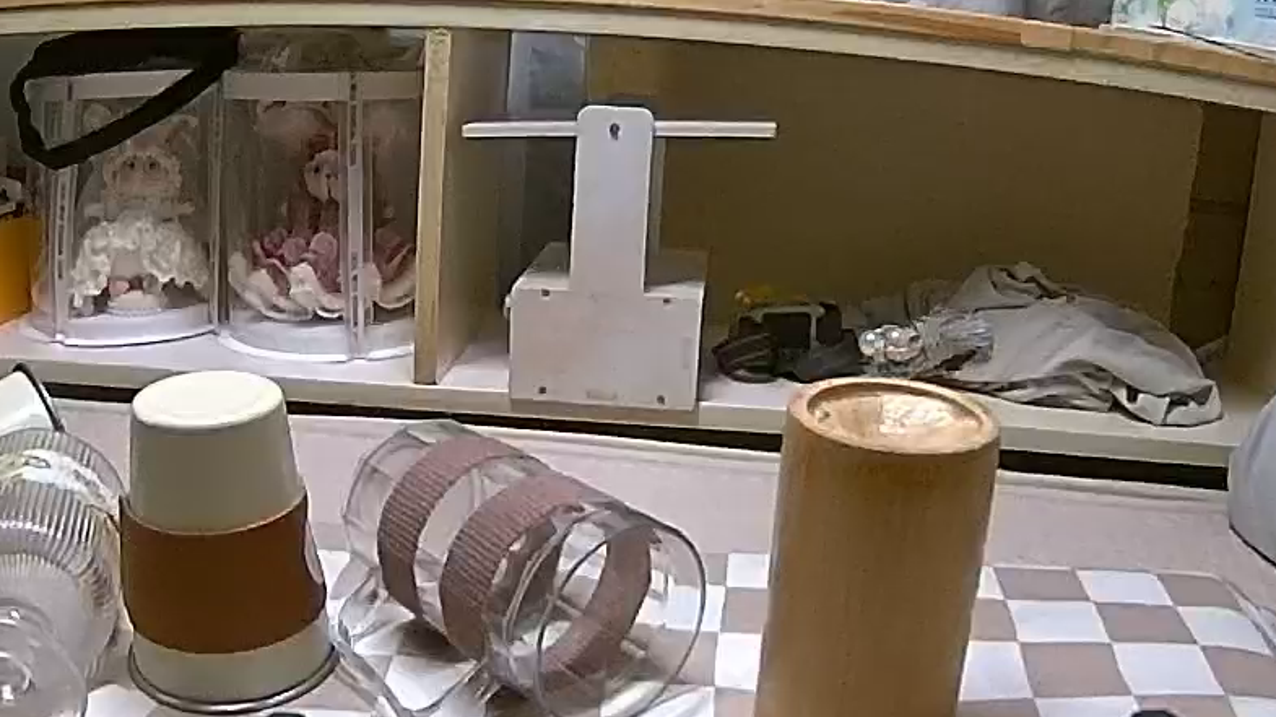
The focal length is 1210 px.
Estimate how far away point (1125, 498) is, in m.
0.811
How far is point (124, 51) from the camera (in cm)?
83.1
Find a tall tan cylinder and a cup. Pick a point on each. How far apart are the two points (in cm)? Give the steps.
Tall tan cylinder: pixel (886, 462), depth ≈ 35.7 cm
Cup: pixel (218, 551), depth ≈ 38.4 cm
Offset in the image plane ≈ 22.2 cm
Depth offset = 38.4 - 35.7 = 2.7 cm
Total distance = sqrt(offset in the image plane^2 + depth offset^2) = sqrt(22.2^2 + 2.7^2) = 22.4 cm
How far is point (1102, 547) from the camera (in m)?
0.727
